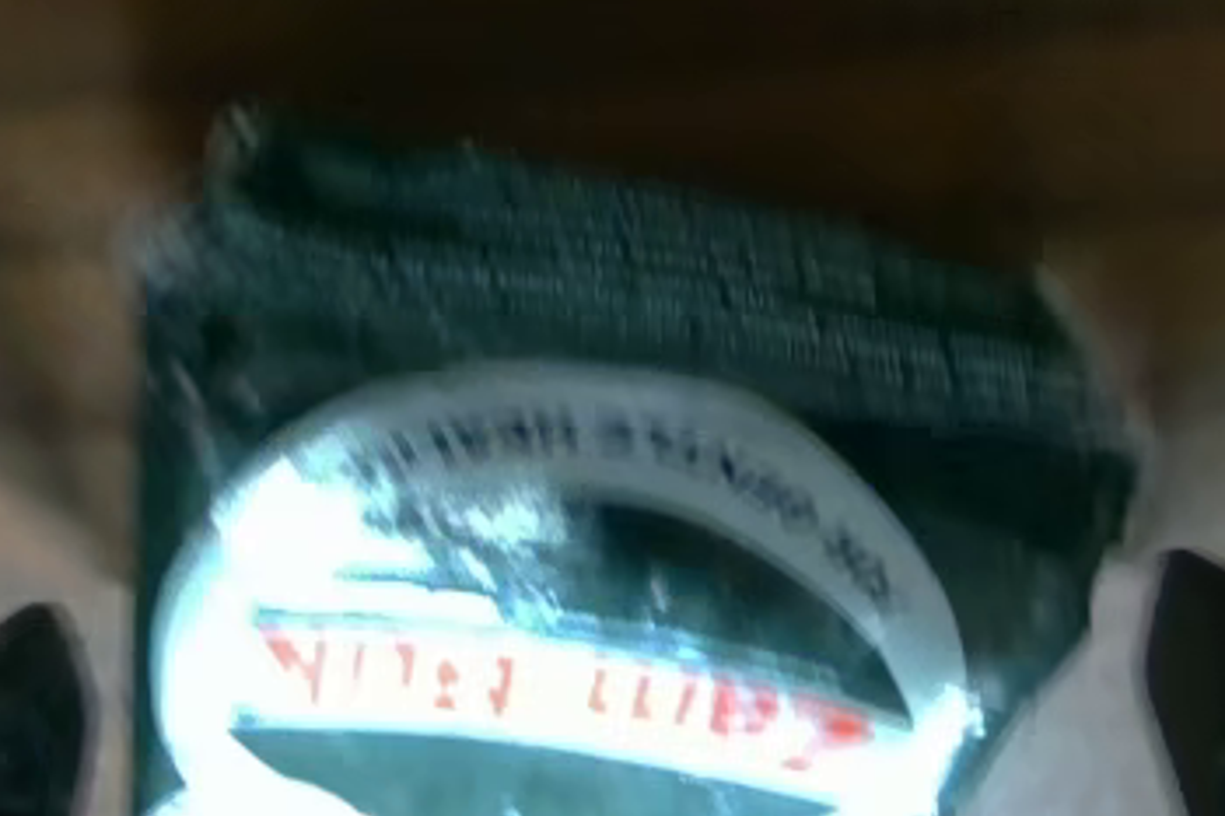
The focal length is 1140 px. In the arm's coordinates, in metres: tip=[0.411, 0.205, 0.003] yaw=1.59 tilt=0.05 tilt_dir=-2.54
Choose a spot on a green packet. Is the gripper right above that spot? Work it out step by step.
Green packet: pixel (638, 485)
Spot straight below the gripper: (582, 684)
Offset right in the picture ~ 0.004 m
Offset up in the picture ~ 0.027 m
Picture right, in the arm's axes = (cos(yaw), sin(yaw)) = (cos(1.59), sin(1.59)) = (-0.019, 1.000)
Picture up, in the arm's axes = (-sin(yaw), cos(yaw)) = (-1.000, -0.019)
Move = offset right * picture right + offset up * picture up = 0.004 * (-0.019, 1.000) + 0.027 * (-1.000, -0.019) = (-0.027, 0.003) m
Target = tip + move = (0.411, 0.205) + (-0.027, 0.003) = (0.384, 0.208) m
Length of the move = sqrt((-0.027)**2 + 0.003**2) = 0.027 m
Lined up (within 0.02 m)? 0.027 >= 0.02, so no
